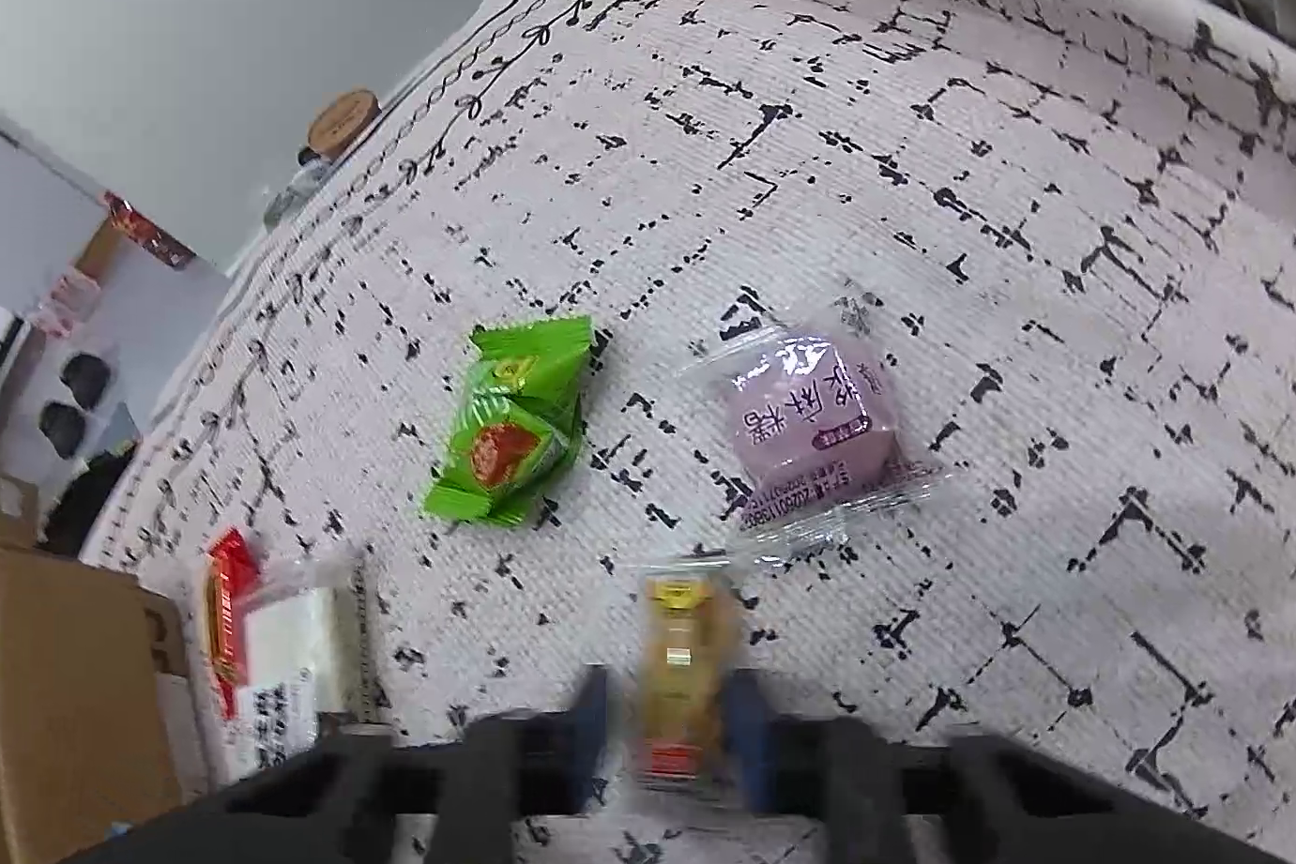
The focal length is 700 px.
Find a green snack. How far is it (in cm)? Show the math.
Location: (513, 436)
Opposite edges: (488, 521), (546, 321)
Apparent span = √((546 - 488)² + (521 - 321)²) = 208 px
Real span ≈ 5.6 cm
Distance = focal length × real span / apparent span = 700 × 5.6 / 208 = 18.8 cm
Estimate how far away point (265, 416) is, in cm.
25.2
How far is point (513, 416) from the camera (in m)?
0.17
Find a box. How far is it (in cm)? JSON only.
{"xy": [91, 716], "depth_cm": 17.7}
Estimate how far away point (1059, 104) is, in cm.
15.6
